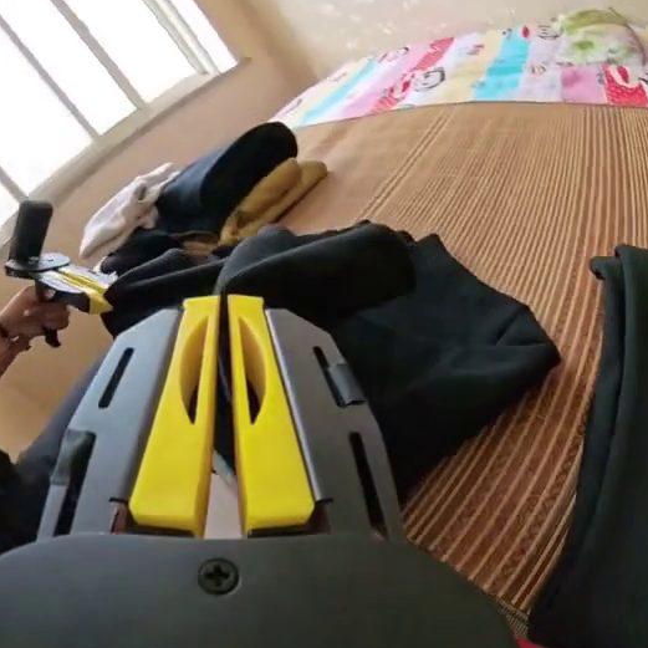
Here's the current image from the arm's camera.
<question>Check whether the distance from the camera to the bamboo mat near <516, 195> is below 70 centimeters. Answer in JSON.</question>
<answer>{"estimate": true}</answer>
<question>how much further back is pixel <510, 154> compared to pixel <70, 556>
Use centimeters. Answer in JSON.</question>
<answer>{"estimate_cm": 53.4}</answer>
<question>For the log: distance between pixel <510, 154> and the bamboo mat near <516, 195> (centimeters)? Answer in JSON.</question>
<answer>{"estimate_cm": 13.5}</answer>
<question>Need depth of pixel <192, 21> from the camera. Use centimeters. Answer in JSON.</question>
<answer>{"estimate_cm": 144.5}</answer>
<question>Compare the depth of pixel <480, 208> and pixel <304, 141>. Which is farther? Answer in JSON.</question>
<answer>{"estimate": "pixel <304, 141>"}</answer>
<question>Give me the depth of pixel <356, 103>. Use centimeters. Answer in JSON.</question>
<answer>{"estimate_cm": 107.7}</answer>
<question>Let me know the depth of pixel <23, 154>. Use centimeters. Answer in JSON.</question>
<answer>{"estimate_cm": 115.4}</answer>
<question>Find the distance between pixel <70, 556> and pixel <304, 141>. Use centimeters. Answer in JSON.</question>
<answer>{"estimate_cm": 117.1}</answer>
